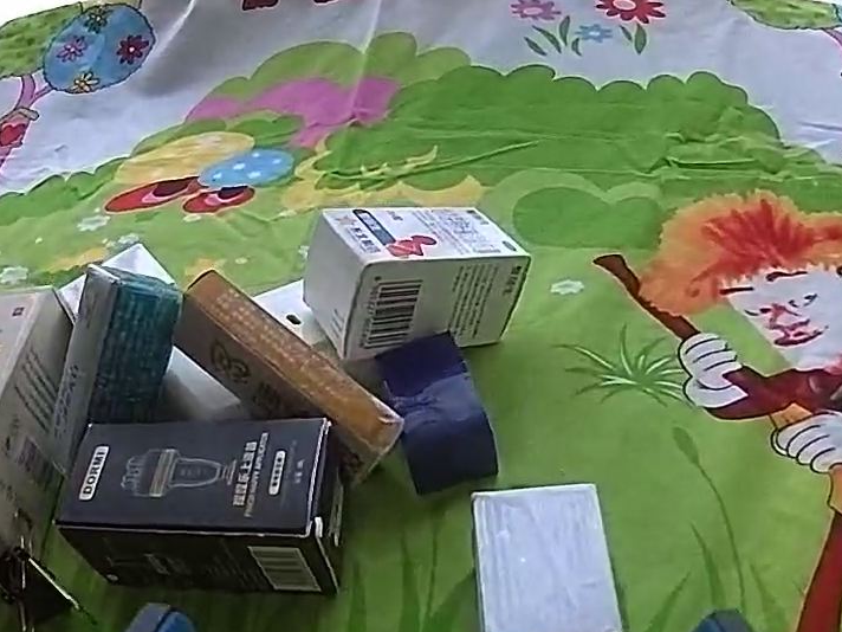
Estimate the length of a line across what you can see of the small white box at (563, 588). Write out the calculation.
Real span ≈ 3.4 cm
Opposite edges: (476, 595), (614, 585)
Span in pixels = √((614 − 476)² + (595 − 585)²) = 138 px
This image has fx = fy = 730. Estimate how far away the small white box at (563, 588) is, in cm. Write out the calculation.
Distance = focal length × real span / span in pixels = 730 × 3.4 / 138 = 18.0 cm
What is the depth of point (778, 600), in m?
0.202
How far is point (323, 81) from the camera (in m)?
0.423
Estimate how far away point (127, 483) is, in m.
0.200
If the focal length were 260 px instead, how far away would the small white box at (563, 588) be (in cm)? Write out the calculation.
Distance = focal length × real span / span in pixels = 260 × 3.4 / 138 = 6.4 cm
